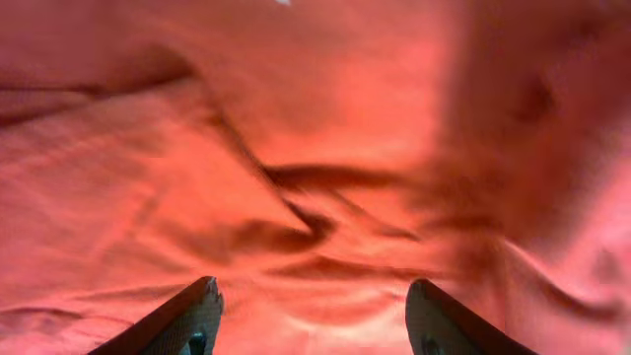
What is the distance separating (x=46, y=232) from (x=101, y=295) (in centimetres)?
4.2

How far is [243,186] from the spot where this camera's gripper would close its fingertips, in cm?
5.6

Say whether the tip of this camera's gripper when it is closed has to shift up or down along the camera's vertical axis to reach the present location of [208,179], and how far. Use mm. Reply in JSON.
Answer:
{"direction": "up", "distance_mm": 33}

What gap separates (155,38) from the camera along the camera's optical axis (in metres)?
0.112

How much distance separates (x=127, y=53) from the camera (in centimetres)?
11.4

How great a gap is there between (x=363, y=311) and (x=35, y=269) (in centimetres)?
16.4

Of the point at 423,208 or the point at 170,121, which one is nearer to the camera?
the point at 170,121

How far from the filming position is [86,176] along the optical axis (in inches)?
5.08

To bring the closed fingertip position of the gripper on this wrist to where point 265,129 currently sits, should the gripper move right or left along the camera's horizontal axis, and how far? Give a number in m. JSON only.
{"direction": "left", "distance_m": 0.018}

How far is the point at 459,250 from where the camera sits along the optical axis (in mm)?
157

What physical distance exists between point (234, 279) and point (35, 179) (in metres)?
0.092

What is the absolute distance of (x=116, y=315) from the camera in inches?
6.69

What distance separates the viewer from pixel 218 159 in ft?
0.416

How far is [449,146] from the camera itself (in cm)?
13.3

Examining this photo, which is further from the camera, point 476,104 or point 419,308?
point 476,104

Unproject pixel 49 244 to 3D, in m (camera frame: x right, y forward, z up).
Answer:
(-0.116, 0.140, -0.030)

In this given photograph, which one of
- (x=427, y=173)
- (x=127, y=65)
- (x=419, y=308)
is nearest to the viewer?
(x=419, y=308)

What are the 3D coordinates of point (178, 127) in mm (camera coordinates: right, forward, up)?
(-50, 119, 18)

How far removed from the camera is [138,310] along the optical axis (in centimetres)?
16.7

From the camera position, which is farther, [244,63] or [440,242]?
[440,242]

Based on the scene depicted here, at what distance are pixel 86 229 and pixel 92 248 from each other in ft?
0.034

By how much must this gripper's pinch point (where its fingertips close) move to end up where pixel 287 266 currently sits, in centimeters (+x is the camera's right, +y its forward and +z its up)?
(-1.2, 5.8, -0.8)

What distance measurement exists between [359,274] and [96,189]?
0.126 m

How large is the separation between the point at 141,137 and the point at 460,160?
13.0cm

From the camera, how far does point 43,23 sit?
0.110m

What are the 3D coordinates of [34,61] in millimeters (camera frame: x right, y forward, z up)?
(-100, 114, 41)

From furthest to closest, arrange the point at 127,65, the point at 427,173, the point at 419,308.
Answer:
the point at 427,173 > the point at 127,65 > the point at 419,308
